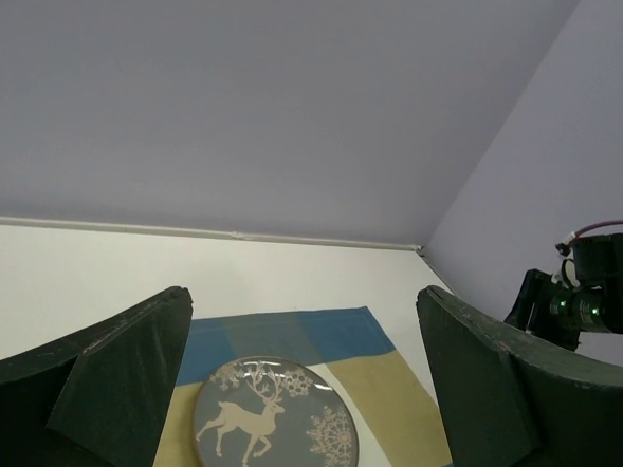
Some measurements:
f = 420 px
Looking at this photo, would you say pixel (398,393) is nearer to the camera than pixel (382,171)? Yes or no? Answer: yes
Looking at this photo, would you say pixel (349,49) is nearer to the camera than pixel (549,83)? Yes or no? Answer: yes
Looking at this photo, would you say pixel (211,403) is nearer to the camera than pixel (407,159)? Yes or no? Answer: yes
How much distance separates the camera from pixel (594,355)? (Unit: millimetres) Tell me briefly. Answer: It's 767mm away.
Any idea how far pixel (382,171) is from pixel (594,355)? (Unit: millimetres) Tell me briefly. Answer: I get 557mm.
